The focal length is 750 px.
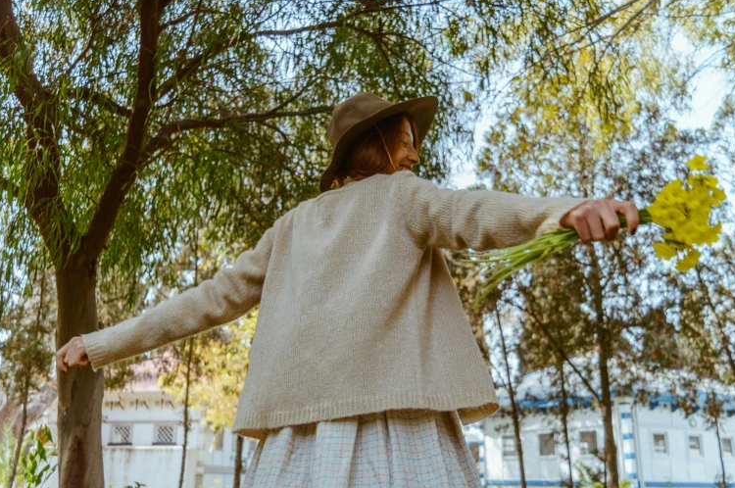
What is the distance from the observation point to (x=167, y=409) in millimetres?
18320

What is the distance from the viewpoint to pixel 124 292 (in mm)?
8873

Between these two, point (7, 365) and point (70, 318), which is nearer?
point (70, 318)

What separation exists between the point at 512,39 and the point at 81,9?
2.73 meters

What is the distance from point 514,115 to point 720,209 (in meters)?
3.68

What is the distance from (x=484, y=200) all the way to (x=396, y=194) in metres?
0.28

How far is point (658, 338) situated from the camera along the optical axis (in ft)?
26.9

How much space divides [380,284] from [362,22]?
3131 millimetres

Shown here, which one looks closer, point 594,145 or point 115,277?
point 115,277

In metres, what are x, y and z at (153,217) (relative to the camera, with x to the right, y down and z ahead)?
(-1.21, -0.15, 4.24)

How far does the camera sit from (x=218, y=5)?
3918mm

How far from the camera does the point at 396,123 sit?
2090mm

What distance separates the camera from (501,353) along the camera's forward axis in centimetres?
883

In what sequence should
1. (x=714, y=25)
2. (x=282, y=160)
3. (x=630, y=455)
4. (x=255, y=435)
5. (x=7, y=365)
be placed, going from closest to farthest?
(x=255, y=435)
(x=282, y=160)
(x=714, y=25)
(x=7, y=365)
(x=630, y=455)

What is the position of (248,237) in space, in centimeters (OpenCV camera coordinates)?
(-83, -4, 526)

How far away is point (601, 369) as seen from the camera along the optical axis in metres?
8.19

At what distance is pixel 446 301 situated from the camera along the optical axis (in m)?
1.77

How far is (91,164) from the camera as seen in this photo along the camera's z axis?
3569 mm

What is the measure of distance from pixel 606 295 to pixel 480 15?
453 centimetres

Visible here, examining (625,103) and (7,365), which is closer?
(625,103)

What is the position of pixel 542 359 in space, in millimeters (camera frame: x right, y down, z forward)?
(2009, 1322, 8664)

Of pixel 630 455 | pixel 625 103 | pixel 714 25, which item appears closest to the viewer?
pixel 714 25

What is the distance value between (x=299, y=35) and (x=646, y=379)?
6.18 meters
